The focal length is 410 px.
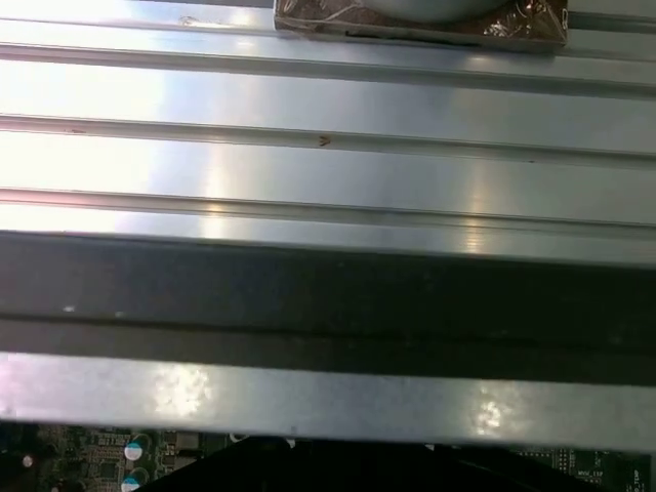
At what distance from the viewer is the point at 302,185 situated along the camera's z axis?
22.1 centimetres

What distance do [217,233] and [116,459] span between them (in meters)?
0.116

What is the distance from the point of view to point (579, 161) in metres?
0.226

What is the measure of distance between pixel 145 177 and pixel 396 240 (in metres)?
0.139

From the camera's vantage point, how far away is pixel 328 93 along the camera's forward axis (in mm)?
225

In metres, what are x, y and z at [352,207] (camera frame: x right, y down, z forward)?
(0.014, -0.023, 0.222)

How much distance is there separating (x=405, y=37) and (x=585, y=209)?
0.137m

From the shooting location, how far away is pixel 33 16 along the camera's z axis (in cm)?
22.2

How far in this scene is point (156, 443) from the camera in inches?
7.17

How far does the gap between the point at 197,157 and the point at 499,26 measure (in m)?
0.179

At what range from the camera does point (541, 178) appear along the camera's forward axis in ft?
0.732

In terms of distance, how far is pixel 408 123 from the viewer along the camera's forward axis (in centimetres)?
22.5

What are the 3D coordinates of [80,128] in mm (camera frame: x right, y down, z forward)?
(-134, -67, 220)

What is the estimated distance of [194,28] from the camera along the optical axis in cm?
22.6

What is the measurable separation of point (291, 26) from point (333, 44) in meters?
0.025

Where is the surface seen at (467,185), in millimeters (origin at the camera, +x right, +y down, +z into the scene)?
(78, -36, 222)

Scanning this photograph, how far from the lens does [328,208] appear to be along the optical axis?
22.2 centimetres

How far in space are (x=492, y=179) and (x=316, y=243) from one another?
0.103 metres
